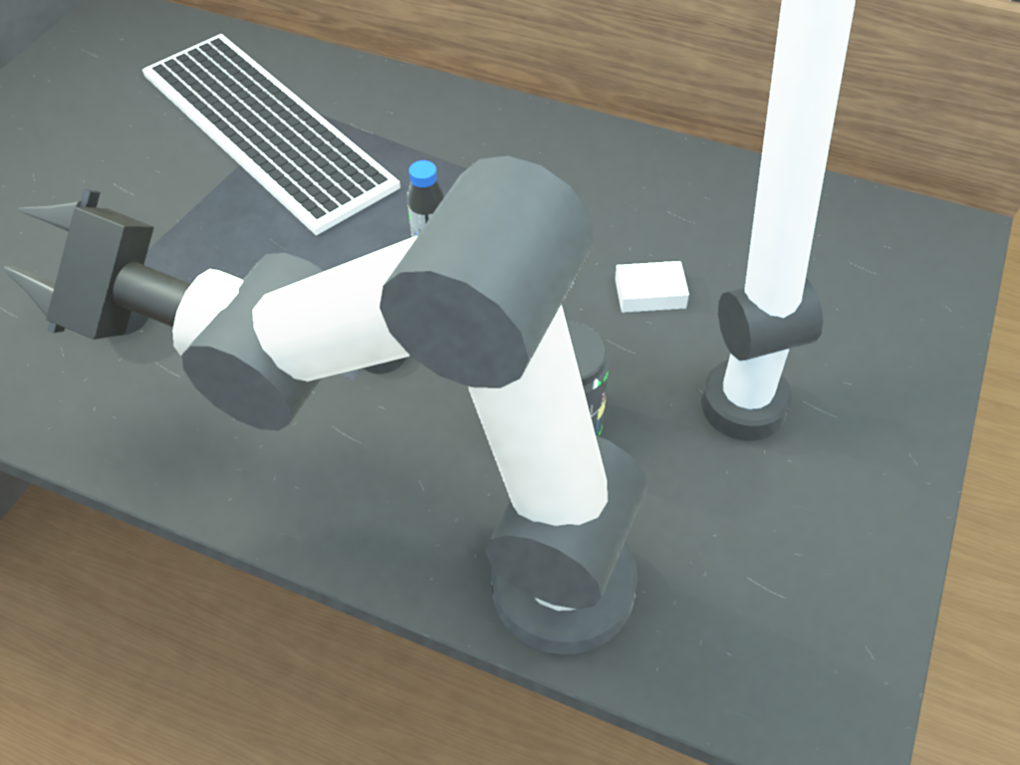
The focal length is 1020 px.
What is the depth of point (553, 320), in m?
0.667
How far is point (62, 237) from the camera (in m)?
1.260
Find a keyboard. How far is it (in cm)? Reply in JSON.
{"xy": [272, 133], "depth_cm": 135.1}
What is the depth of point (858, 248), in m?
1.233
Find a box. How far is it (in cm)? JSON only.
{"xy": [651, 287], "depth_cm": 116.4}
